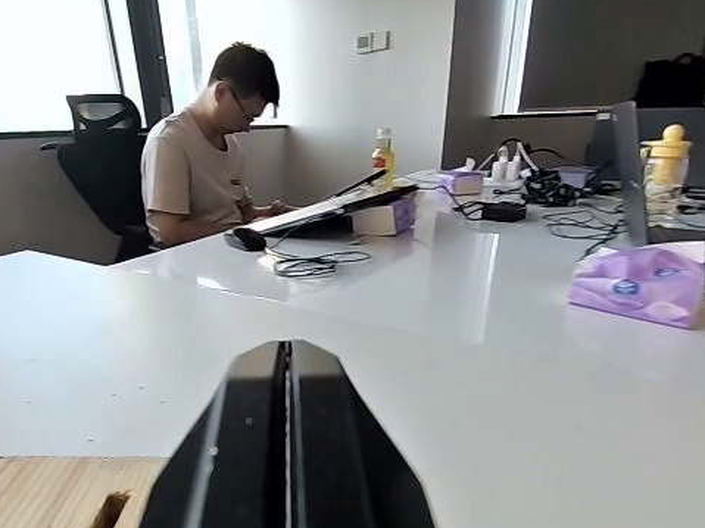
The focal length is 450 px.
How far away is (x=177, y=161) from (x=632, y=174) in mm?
1058

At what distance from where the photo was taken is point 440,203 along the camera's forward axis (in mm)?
1249

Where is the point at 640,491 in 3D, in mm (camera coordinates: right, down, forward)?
(170, 135, 268)

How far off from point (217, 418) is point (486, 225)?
38.39 inches

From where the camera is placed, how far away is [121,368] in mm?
398

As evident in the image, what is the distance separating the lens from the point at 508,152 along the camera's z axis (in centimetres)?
153.9

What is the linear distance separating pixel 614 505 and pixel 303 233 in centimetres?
76.0

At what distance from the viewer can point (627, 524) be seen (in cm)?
24.4

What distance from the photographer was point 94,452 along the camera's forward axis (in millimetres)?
284

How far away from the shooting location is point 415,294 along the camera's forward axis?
1.962 feet

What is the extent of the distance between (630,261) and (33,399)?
614mm

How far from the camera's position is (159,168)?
1247mm

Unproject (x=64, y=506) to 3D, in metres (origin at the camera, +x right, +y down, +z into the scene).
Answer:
(-0.150, 0.126, 0.205)

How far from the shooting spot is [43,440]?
0.295 metres

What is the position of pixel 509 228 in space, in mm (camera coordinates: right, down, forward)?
(316, -67, 969)

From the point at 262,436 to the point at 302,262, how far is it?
0.688 meters

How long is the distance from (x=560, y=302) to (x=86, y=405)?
530 millimetres

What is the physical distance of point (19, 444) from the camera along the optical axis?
0.289 meters
